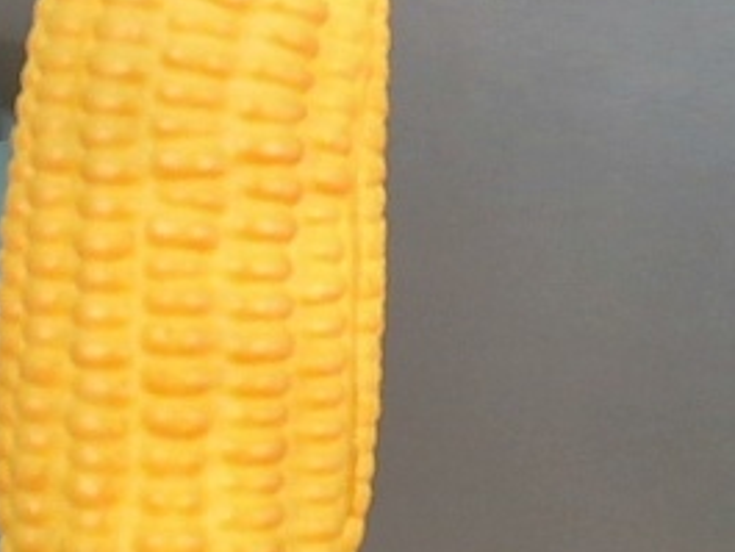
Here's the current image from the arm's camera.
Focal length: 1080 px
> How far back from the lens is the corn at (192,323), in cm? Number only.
11.4
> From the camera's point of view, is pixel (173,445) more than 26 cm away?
no
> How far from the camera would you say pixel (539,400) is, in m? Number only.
0.477
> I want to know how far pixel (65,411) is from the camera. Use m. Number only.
0.115
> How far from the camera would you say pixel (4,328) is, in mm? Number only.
119
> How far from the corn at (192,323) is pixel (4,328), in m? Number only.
0.023
